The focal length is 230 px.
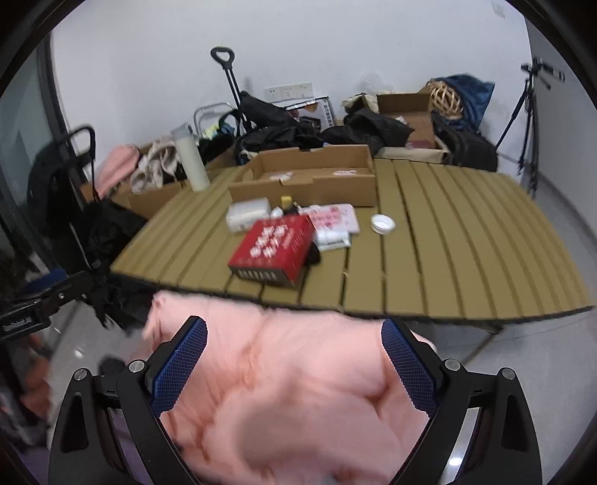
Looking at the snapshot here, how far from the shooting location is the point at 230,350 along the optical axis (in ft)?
0.901

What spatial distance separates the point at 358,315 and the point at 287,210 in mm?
261

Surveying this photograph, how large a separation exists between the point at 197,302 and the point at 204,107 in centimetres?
124.9

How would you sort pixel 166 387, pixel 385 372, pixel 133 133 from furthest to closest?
pixel 133 133
pixel 385 372
pixel 166 387

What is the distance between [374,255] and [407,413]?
0.805 feet

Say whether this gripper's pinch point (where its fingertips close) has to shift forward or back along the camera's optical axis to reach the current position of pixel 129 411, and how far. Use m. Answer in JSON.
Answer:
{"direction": "back", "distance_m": 0.085}

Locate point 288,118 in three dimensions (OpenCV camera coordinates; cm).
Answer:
(-2.2, -58.3, 88.3)

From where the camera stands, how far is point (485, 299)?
0.247m

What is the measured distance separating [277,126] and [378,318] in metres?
0.863

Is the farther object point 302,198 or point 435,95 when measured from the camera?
point 435,95

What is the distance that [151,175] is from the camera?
0.843m

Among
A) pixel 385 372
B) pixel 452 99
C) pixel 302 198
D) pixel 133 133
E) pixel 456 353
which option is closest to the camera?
pixel 385 372

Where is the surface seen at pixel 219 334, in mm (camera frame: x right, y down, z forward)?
(-102, 113, 291)

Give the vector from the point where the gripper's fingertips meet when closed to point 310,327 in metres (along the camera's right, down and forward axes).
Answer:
(0.019, 0.053, 0.133)

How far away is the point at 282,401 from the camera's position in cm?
17.3

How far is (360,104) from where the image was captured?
31.62 inches

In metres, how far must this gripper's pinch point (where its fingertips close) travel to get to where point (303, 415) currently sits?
0.098

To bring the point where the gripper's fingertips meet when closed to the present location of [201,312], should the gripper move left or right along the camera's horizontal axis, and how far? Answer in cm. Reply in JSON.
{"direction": "left", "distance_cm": 13.8}

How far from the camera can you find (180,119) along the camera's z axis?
3.767 feet

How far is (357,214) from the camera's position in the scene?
0.442 metres

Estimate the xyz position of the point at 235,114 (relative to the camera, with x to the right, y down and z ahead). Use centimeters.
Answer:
(-28.1, -66.1, 94.0)

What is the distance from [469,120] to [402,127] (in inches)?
21.13

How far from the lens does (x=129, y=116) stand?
1153 millimetres

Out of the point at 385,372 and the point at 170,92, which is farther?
the point at 170,92

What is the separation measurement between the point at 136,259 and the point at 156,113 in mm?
1255

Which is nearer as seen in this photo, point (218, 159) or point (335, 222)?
point (335, 222)

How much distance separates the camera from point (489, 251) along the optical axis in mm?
304
